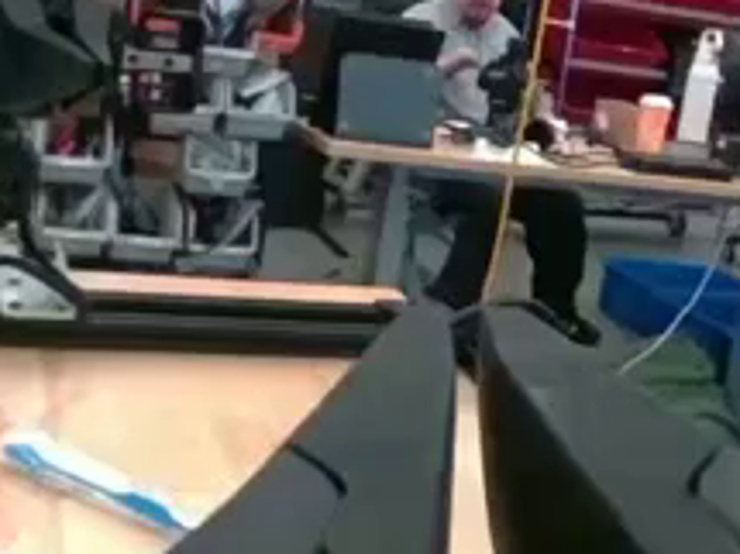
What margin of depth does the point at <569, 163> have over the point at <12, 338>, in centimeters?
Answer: Around 195 cm deeper.
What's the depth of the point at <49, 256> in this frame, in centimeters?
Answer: The point at <49, 256> sits about 84 cm away.
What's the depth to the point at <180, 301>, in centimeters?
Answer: Roughly 83 cm from the viewpoint.
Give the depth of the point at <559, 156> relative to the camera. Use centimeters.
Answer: Estimated at 270 cm.
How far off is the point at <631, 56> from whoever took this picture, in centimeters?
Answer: Around 474 cm.
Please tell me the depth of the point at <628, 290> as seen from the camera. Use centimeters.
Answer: Maybe 375 cm.
